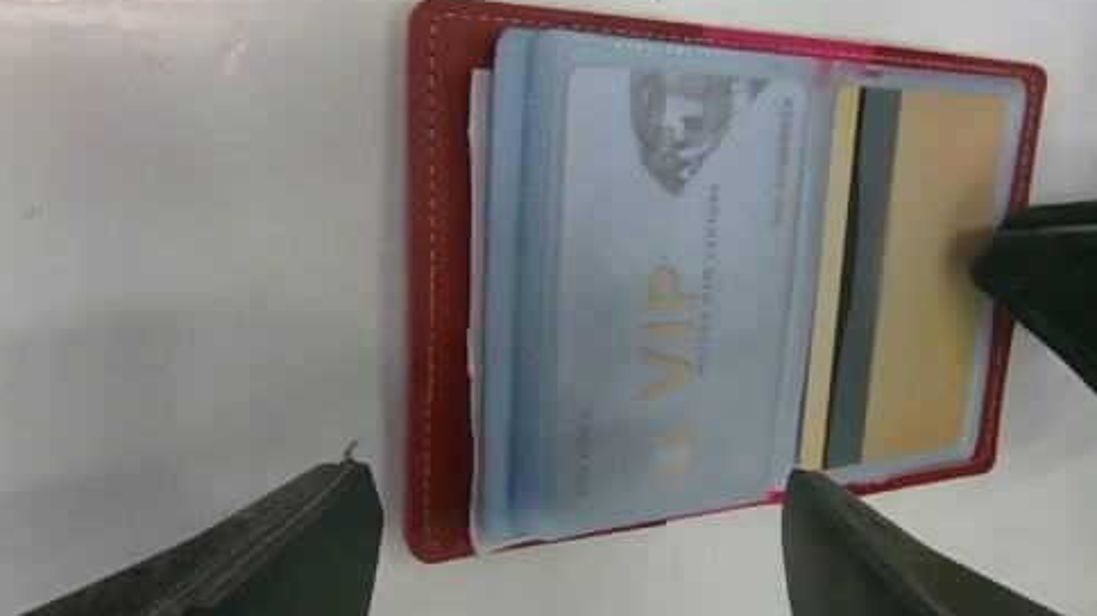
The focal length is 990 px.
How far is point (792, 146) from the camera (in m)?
0.202
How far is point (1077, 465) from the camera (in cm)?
28.9
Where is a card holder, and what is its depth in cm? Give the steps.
Position in the image: (844, 399)
Edges: (722, 506), (727, 31)
Apparent span = sqrt((727 - 722)**2 + (506 - 31)**2) = 475 px
Real span ~ 9.8 cm
Depth = focal length * real span / apparent span = 990 * 9.8 / 475 = 20.4 cm
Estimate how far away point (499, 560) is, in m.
0.202
